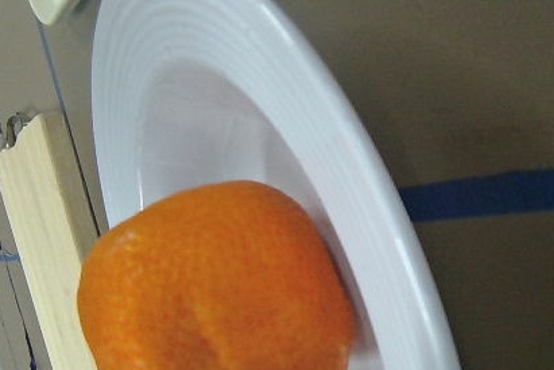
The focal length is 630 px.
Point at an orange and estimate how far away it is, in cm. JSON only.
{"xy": [217, 313], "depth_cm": 14.7}
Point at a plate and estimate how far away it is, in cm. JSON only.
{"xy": [214, 92], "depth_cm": 18.8}
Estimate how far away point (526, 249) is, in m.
0.140
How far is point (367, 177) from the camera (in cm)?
11.3
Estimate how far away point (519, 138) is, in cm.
13.5
